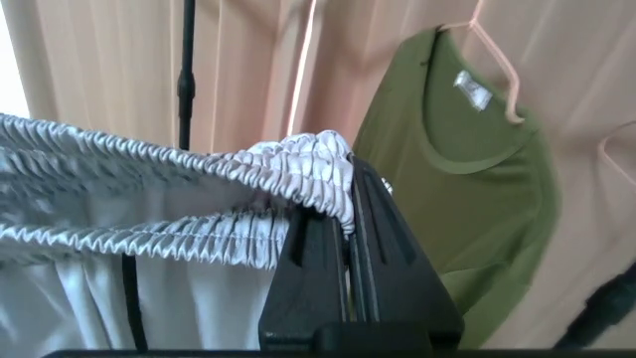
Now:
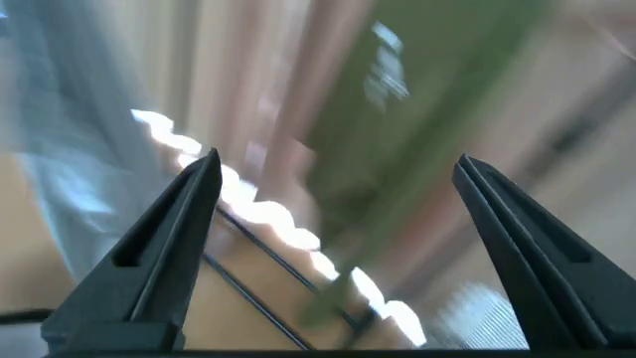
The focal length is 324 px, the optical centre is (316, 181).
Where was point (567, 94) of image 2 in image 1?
[587, 218]
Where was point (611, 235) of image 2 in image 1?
out of view
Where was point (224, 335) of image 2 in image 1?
out of view
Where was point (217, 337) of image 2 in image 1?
out of view
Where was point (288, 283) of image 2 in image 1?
out of view
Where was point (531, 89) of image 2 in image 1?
hidden
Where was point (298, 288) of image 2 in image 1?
out of view
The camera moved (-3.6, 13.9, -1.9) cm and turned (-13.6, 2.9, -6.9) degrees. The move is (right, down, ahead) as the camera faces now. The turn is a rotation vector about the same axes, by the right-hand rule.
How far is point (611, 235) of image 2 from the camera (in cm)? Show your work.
Same point in image 1: out of view, so can't triangulate
Depth ~ 67.8 cm
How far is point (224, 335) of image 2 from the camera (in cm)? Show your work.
Same point in image 1: out of view, so can't triangulate
Depth ~ 79.8 cm
